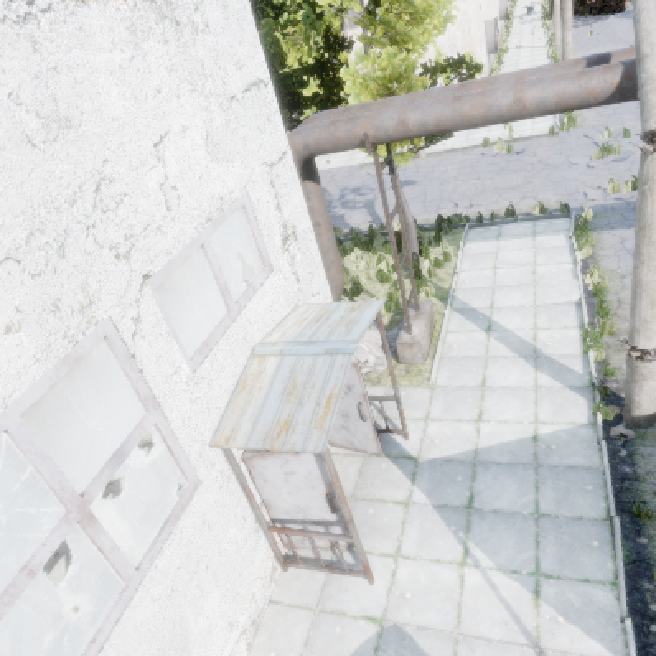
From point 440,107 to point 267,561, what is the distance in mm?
7765

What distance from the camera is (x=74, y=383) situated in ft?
48.7

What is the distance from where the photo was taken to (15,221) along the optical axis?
437 cm

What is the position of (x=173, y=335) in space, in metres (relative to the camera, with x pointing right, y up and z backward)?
(-1.81, -0.10, -6.21)

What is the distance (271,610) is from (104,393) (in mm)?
8395

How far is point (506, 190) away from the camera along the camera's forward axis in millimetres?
18986

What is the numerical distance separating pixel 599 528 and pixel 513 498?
126 cm

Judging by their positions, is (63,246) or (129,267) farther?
(129,267)

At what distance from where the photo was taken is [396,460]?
9.64m

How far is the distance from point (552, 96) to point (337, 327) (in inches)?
192

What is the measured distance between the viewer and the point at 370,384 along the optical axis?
11.7 meters

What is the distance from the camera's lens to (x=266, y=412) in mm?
6759

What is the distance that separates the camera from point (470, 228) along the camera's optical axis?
56.1 ft

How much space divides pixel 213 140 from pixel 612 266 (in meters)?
10.7

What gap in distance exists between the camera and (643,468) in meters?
8.24

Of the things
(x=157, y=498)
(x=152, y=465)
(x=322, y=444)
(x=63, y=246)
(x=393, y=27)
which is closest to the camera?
(x=63, y=246)

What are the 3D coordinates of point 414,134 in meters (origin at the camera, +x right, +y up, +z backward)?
(1.50, 3.33, -9.17)

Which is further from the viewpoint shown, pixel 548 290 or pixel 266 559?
pixel 548 290

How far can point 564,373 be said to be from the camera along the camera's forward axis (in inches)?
412

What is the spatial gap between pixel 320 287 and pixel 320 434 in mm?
4505

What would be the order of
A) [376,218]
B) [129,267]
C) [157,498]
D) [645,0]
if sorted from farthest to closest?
[376,218] → [157,498] → [645,0] → [129,267]

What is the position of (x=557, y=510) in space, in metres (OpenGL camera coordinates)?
(3.52, -2.80, -8.00)

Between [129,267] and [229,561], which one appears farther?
[229,561]
